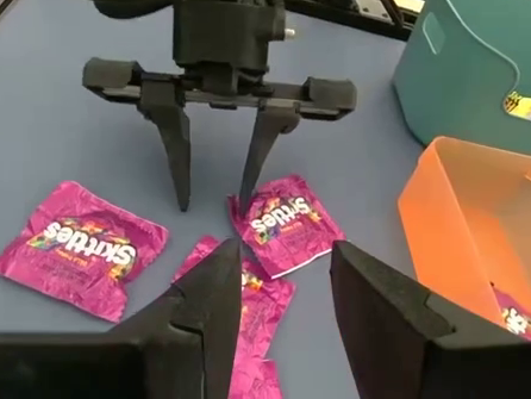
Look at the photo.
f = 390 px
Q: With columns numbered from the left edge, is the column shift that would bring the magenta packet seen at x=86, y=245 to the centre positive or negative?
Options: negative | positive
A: positive
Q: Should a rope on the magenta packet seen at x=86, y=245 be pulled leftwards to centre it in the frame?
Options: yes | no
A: no
